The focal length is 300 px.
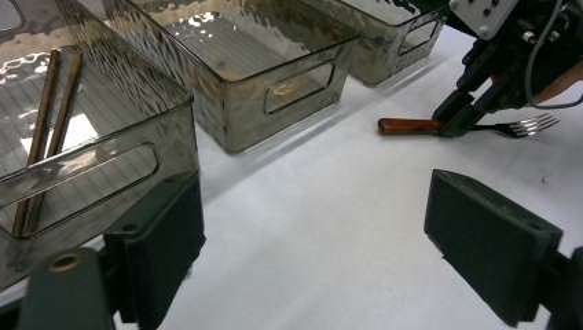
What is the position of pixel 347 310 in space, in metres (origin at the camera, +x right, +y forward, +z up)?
(0.035, 0.189, -0.092)

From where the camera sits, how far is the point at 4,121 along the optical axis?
257 millimetres

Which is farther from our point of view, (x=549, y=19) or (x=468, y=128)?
(x=468, y=128)

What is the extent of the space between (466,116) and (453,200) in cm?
24.1

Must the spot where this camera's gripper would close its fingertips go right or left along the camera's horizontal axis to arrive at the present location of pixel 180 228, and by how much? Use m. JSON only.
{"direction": "left", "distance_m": 0.040}

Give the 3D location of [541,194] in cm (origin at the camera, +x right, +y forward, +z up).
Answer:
(23.3, 27.6, -2.7)

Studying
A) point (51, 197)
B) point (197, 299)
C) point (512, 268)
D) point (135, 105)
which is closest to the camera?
point (512, 268)

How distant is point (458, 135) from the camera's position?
1.004 feet

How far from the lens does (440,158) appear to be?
0.959 feet

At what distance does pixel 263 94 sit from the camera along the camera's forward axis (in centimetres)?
23.4

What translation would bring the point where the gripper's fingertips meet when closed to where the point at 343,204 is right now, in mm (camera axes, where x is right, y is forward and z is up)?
(32, 129, -24)

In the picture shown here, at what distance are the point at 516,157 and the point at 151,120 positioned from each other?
34.2 centimetres

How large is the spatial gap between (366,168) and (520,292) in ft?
0.68

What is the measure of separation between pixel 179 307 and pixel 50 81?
0.857ft

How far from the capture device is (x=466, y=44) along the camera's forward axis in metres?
0.48

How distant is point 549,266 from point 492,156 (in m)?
0.29

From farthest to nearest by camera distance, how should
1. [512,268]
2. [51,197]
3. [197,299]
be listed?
[51,197], [197,299], [512,268]

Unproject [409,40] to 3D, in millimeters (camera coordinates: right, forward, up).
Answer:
(139, 352, 148)

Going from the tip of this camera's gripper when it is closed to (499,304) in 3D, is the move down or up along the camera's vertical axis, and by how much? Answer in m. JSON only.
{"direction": "down", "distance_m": 0.026}

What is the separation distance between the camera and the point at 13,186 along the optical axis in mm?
139

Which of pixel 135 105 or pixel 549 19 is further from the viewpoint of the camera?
pixel 135 105

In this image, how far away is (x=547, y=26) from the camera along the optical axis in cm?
21.5

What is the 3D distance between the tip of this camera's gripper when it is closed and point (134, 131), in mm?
117

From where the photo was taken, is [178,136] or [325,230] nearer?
[178,136]

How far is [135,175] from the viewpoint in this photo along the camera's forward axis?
0.23m

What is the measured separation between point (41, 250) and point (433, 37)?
46.6 cm

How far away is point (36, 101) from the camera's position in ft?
0.91
